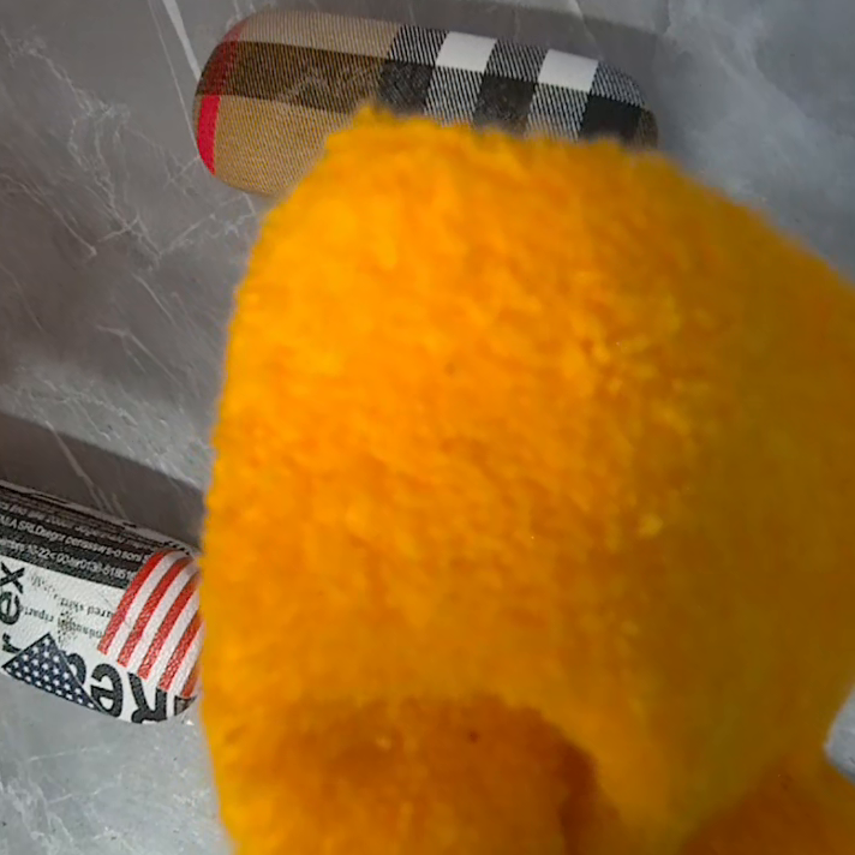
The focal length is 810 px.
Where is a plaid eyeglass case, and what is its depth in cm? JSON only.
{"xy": [293, 72], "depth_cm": 26.9}
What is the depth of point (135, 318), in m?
0.320
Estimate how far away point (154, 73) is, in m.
0.324
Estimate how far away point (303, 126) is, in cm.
26.9
